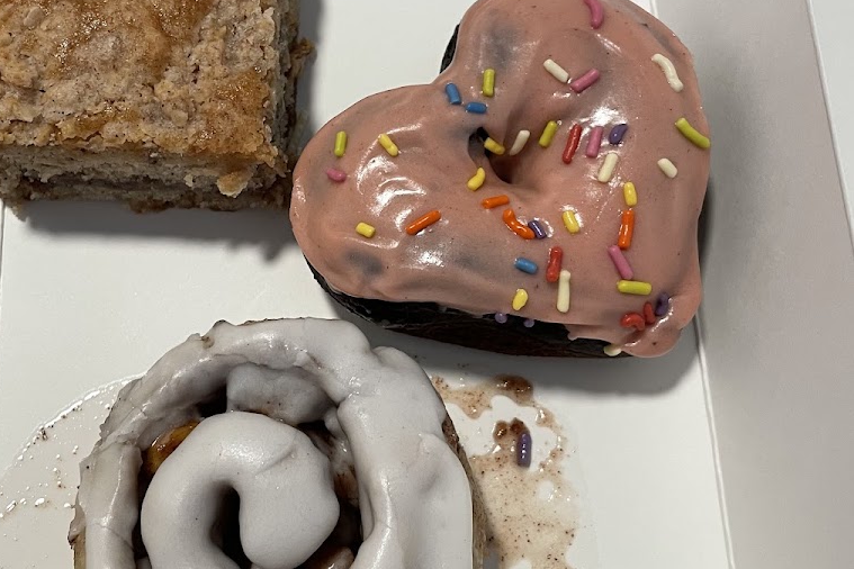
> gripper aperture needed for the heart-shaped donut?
approx. 9.5cm
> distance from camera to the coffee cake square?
approx. 30.7cm
